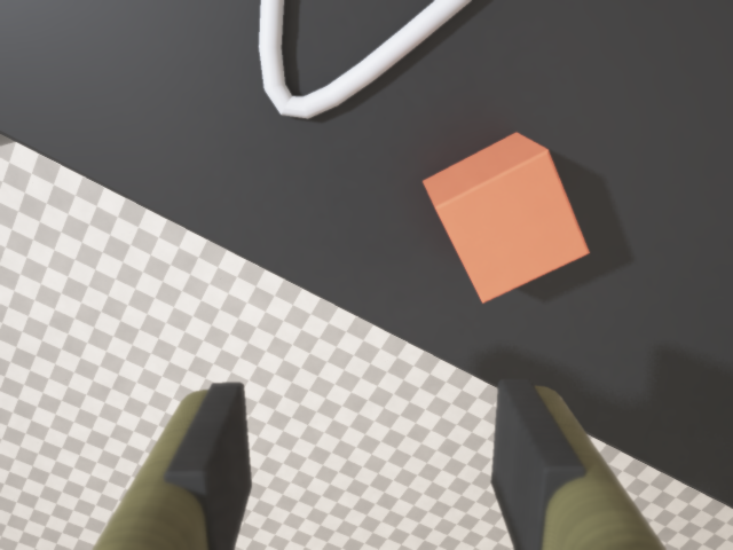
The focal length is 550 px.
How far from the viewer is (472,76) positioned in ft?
0.572

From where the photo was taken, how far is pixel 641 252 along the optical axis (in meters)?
0.198

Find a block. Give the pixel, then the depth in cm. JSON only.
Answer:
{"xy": [506, 214], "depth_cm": 15.6}

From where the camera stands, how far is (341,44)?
170 mm

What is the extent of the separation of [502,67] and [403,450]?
4.298 ft

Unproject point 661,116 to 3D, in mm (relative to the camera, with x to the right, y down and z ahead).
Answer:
(96, -52, 180)

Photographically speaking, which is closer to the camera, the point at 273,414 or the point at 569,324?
the point at 569,324

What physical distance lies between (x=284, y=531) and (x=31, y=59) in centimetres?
151.3

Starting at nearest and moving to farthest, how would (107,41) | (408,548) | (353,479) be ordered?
(107,41)
(353,479)
(408,548)

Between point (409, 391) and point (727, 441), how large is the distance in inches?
43.48

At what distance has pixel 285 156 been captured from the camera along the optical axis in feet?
0.601

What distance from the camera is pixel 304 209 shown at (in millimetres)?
190

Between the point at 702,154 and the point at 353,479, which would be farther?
the point at 353,479

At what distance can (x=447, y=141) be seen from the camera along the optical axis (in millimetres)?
182

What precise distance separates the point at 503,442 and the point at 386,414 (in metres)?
1.265

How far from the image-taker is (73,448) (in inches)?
53.79

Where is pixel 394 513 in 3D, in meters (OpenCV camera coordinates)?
(0.074, 0.631, 1.460)

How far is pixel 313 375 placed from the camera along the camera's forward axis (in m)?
1.294
